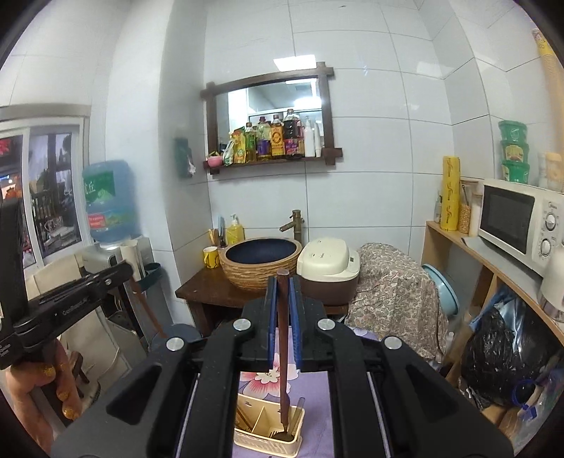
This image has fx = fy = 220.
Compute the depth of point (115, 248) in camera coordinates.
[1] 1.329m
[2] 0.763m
[2]
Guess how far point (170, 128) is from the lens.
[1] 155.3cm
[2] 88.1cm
[2]
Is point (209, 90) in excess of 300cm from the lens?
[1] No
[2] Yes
[1]
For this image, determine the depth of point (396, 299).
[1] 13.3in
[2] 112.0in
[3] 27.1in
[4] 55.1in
[3]
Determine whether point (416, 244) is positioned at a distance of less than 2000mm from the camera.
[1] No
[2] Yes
[2]
